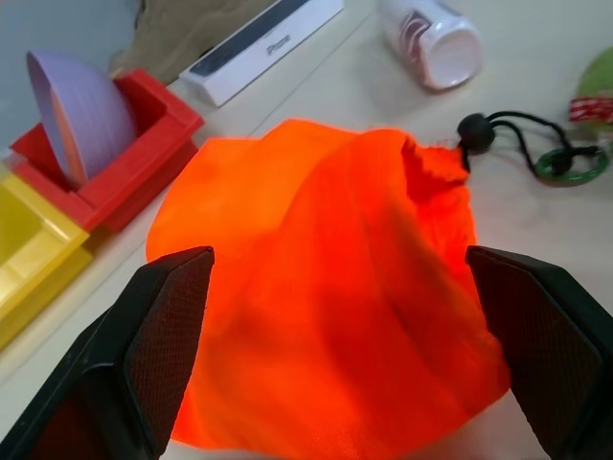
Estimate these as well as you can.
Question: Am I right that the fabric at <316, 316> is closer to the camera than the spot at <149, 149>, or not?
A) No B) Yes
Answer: B

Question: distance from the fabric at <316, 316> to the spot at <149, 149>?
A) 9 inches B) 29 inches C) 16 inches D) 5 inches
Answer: A

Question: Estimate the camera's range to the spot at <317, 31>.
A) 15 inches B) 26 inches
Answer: A

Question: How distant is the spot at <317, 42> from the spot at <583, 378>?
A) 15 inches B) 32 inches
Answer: A

